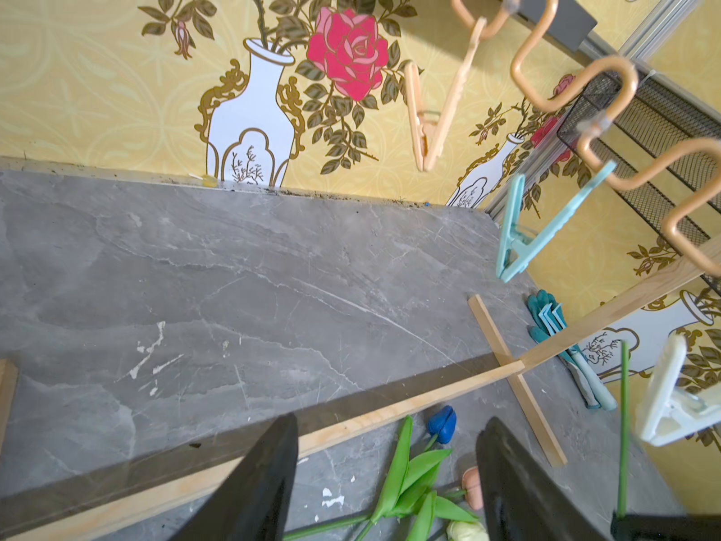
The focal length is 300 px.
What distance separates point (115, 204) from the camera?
16.46 inches

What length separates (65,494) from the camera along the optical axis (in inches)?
10.32

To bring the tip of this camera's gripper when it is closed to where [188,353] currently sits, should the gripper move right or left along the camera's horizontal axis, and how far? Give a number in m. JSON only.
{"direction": "left", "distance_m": 0.196}

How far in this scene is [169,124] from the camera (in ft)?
1.447

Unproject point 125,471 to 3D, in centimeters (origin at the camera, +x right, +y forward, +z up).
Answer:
(-20.1, 28.1, -16.2)

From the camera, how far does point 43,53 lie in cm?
34.8

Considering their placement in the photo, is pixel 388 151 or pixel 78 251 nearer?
pixel 78 251

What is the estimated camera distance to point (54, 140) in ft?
1.357

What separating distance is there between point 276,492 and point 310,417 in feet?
0.974

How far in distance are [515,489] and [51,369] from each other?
396mm

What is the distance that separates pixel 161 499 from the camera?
245 mm

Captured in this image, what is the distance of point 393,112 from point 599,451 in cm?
65.2

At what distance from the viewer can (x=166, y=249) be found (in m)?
0.408

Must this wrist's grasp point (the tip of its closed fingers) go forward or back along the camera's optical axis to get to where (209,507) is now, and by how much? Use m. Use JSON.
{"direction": "back", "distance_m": 0.033}

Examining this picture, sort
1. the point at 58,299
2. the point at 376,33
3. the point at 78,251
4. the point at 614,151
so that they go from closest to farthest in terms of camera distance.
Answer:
the point at 58,299 < the point at 78,251 < the point at 376,33 < the point at 614,151

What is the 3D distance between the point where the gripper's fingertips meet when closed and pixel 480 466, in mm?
31

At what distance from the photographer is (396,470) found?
13.59 inches

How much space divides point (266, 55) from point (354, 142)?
0.629ft

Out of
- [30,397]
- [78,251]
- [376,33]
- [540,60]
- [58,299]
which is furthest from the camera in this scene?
[540,60]

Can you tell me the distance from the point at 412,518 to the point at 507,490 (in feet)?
1.108

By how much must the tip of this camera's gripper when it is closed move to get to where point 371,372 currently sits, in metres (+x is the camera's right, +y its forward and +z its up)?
(0.009, 0.322, -0.082)

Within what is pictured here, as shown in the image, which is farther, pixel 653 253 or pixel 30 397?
pixel 653 253

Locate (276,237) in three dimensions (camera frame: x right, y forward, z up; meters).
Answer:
(-0.130, 0.487, 0.050)

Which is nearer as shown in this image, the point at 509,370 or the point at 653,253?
the point at 509,370

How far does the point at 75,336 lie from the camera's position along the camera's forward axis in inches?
12.69

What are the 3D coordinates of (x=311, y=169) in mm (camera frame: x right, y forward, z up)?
(-90, 571, 179)

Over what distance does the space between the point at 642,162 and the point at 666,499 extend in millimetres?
577
